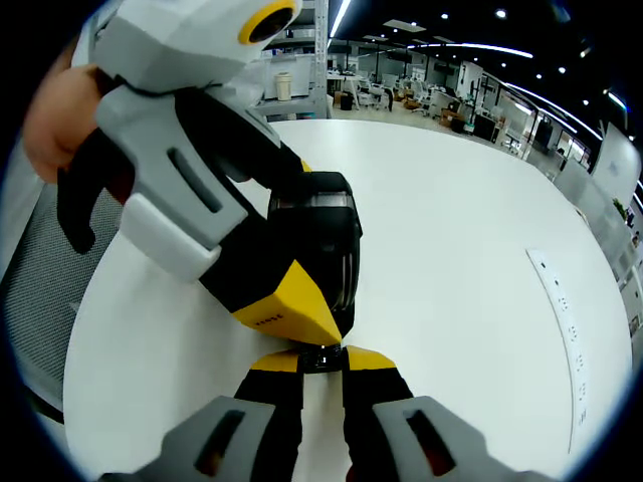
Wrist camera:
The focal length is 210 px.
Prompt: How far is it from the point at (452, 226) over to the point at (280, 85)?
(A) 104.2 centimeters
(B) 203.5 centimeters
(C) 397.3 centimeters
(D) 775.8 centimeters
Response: A

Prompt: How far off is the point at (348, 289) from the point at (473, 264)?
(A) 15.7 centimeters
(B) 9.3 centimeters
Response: A

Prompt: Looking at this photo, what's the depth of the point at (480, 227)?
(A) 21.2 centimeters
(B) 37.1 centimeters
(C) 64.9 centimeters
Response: A

